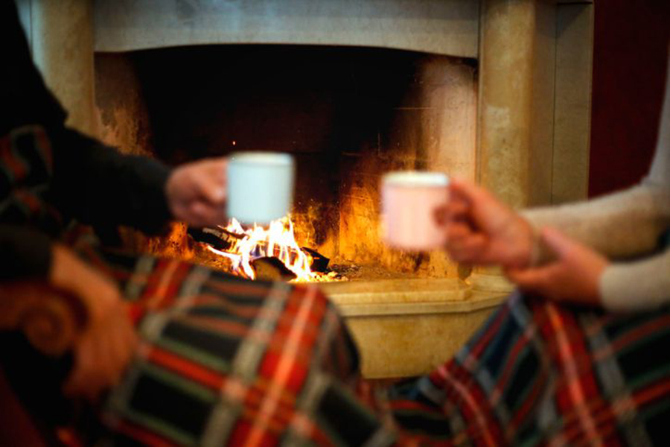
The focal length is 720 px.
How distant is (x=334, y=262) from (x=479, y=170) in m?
0.85

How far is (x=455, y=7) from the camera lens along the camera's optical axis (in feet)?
6.83

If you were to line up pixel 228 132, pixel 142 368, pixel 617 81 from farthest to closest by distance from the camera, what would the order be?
pixel 228 132 > pixel 617 81 > pixel 142 368

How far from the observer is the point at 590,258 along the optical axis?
871 millimetres

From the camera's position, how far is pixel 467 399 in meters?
1.03

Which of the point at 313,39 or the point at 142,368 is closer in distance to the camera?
the point at 142,368

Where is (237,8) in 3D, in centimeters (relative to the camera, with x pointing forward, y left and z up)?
(201, 27, 60)

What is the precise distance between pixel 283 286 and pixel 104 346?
0.29 meters

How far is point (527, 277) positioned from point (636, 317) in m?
0.14

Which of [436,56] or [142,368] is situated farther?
[436,56]

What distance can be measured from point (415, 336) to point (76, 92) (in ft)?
3.82

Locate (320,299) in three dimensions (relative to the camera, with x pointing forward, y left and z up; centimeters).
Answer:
(97, 2, -10)

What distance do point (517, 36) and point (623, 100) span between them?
0.54m

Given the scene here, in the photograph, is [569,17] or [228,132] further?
[228,132]

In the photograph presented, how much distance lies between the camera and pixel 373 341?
2.00 meters

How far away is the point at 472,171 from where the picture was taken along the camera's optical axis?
7.17 feet

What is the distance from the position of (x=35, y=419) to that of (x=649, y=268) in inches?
29.3

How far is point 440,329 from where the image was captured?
204 cm

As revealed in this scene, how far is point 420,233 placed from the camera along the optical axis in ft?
2.81

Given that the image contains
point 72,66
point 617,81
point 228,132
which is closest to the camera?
point 72,66

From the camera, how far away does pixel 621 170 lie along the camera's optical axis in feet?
7.86

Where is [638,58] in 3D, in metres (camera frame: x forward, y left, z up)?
(2.33, -0.99, 0.54)

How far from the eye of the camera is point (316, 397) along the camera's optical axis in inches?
31.9
